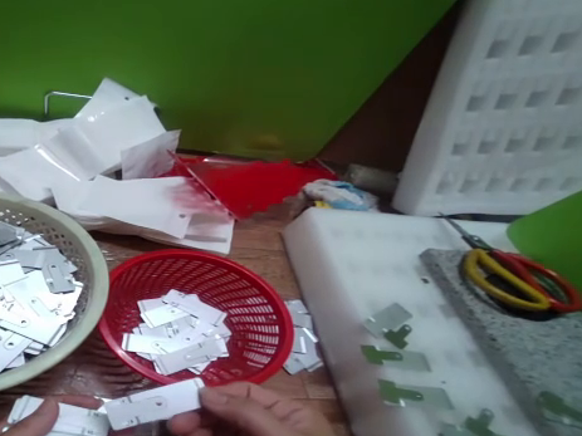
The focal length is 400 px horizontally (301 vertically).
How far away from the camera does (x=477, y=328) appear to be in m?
0.45

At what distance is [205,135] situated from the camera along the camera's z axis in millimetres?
594

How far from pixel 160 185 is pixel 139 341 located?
235 mm

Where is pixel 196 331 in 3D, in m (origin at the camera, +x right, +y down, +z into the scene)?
(-0.079, 0.139, 0.361)

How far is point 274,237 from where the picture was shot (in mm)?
548

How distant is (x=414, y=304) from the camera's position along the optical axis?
1.502 feet

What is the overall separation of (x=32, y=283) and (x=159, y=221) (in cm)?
17.4

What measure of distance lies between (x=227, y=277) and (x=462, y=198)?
367mm

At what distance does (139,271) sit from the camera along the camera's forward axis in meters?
0.35

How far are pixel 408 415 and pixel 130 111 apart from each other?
0.49 meters

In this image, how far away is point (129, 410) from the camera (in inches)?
8.05

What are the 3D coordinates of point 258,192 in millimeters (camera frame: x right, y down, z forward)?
(-43, -48, 596)

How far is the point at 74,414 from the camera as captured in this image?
8.34 inches

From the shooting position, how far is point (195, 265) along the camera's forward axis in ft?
1.24

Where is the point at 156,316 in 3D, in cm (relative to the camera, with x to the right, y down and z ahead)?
(-11.7, 12.2, 35.6)

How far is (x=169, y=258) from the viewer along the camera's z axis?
361 mm
